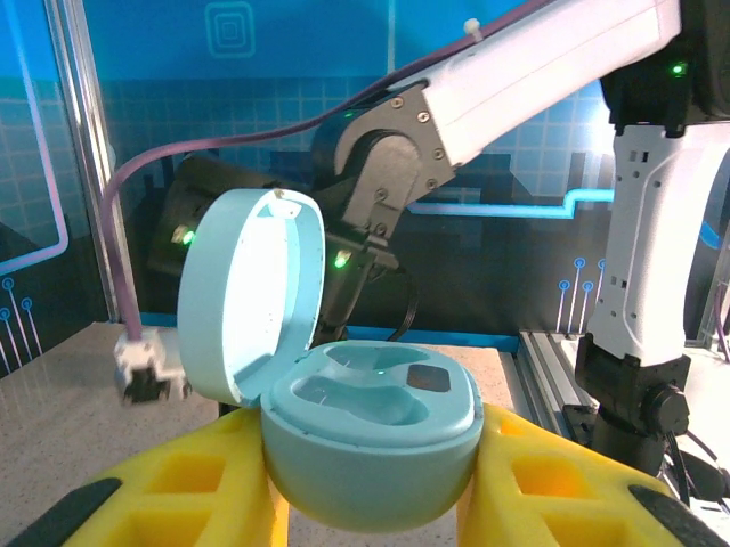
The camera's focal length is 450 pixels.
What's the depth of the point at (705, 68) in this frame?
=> 28.2 cm
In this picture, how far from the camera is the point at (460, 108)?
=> 25.4 cm
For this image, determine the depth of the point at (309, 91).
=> 68.3 cm
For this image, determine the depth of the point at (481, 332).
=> 76.9 cm
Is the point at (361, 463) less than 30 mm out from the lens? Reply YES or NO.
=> NO
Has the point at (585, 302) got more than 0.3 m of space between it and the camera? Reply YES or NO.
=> YES
